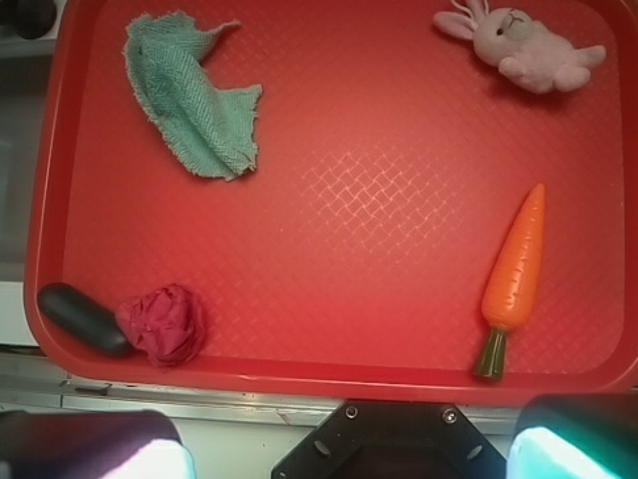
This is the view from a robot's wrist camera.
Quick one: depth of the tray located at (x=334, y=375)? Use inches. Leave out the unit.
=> 10.5
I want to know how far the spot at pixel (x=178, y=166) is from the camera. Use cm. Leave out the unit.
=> 30.7
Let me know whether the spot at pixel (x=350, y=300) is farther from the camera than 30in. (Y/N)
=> N
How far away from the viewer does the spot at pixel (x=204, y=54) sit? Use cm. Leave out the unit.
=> 31.3
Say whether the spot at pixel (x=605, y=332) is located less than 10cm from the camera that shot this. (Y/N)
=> N
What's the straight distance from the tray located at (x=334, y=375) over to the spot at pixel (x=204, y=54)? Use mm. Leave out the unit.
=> 237
